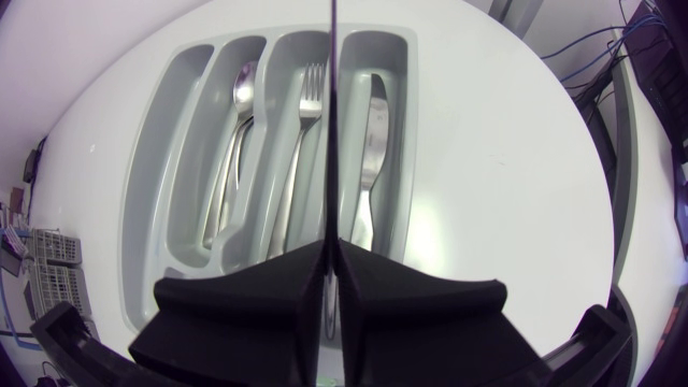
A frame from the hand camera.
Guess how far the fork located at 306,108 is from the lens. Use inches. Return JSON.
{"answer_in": 8.9}
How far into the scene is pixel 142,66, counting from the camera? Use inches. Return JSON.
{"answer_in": 13.1}
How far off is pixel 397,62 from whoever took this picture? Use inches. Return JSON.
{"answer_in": 8.2}
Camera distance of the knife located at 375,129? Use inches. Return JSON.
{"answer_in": 8.5}
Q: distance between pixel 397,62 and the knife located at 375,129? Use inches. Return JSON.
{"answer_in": 2.7}
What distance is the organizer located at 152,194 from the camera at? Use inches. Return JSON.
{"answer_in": 9.1}
